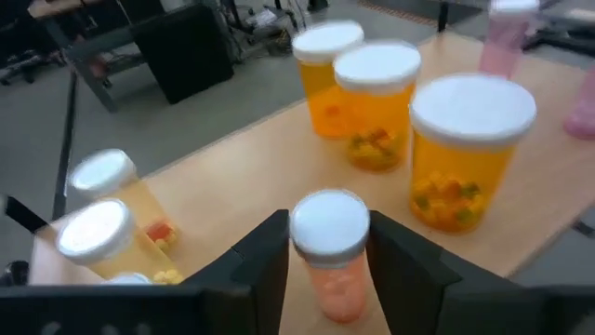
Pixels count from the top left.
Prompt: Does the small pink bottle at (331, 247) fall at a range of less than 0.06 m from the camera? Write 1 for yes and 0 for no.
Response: 0

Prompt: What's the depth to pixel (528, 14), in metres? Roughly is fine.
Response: 0.2

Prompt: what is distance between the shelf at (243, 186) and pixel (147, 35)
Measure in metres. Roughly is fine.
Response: 2.3

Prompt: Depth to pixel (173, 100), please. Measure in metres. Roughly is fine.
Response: 2.3

